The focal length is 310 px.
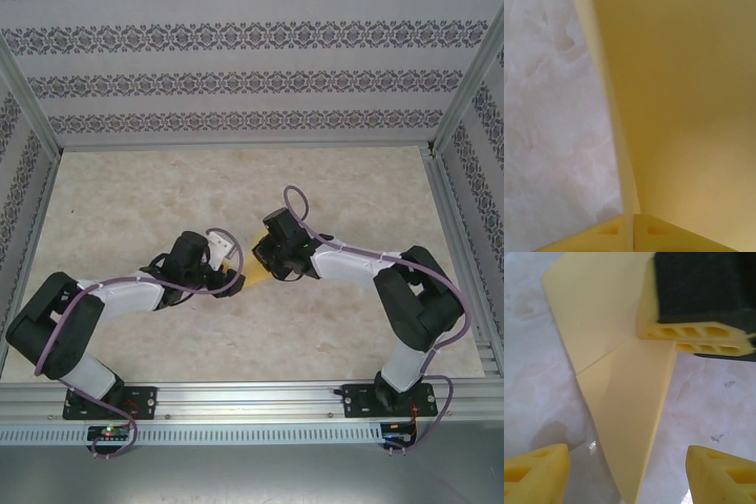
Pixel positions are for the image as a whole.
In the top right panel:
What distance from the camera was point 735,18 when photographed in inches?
3.85

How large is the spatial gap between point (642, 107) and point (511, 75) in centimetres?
10.2

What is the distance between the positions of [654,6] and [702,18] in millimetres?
20

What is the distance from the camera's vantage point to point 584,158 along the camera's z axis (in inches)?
6.88

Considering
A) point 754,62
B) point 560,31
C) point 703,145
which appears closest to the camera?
point 754,62

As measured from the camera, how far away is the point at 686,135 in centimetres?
12.5

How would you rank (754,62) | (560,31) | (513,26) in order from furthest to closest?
(513,26), (560,31), (754,62)

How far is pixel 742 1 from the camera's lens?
9.5cm

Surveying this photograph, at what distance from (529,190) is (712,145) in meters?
0.158

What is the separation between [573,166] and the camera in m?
0.184

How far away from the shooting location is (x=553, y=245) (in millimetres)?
73

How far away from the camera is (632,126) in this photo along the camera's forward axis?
0.457 ft

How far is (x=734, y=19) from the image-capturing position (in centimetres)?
9.8

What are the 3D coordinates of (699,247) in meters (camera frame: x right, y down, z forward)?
(0.016, 0.028, 0.071)

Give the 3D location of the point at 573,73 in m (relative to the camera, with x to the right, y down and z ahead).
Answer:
(-0.029, -0.027, 0.157)

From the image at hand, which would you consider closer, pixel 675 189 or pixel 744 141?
pixel 744 141

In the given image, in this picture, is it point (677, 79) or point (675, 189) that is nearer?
point (677, 79)

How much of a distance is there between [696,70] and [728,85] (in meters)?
0.013

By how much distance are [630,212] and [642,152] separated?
0.040 meters

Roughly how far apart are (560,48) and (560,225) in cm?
12.5

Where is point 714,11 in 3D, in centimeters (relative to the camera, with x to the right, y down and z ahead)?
(2.8, -3.8, 10.1)

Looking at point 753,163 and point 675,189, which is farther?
point 675,189

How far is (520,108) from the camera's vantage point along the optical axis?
19.8cm
